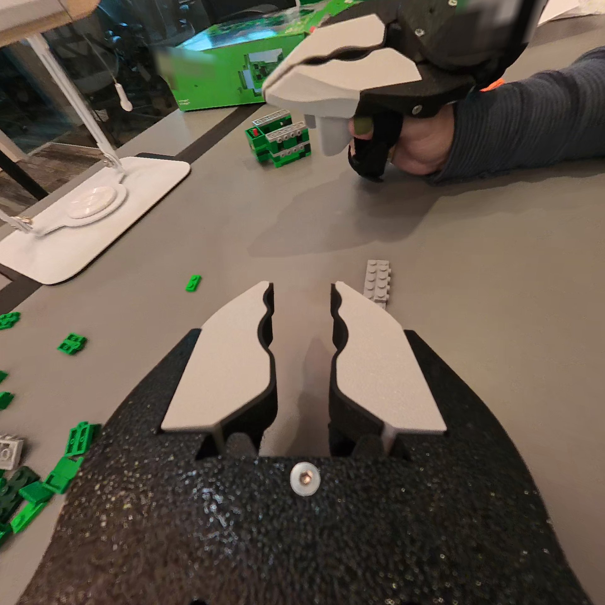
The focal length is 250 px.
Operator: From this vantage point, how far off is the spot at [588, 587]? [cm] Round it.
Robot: 10 centimeters
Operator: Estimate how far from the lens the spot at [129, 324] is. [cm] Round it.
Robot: 21 centimeters
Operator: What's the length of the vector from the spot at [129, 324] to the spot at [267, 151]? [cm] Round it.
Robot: 25 centimeters
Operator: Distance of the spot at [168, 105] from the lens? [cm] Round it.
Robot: 268 centimeters
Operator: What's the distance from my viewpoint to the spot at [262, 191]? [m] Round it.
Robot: 0.29 meters
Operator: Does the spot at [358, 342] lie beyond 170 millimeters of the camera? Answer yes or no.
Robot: No
